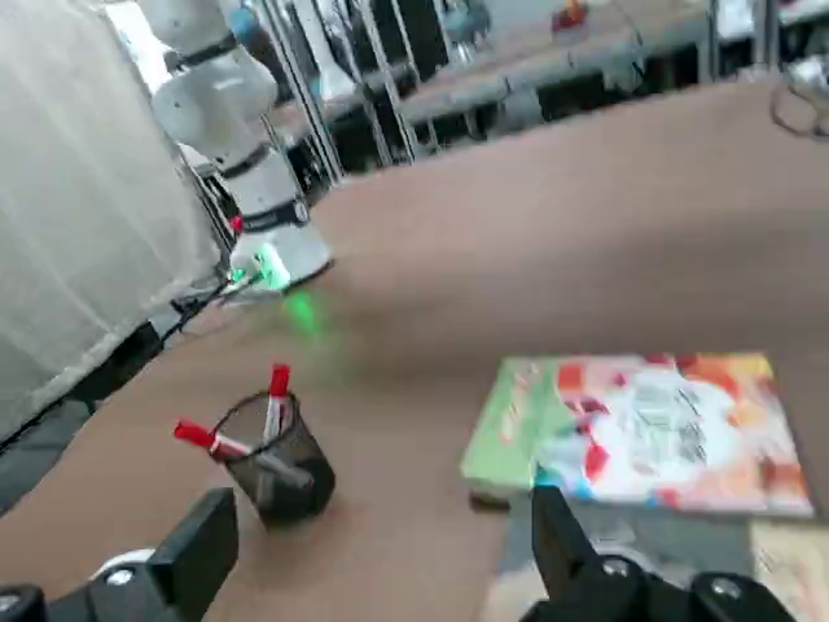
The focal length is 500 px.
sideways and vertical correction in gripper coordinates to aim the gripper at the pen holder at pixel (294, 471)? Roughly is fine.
Left: 10 cm / down: 12 cm
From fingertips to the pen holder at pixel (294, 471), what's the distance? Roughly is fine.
Roughly 33 cm
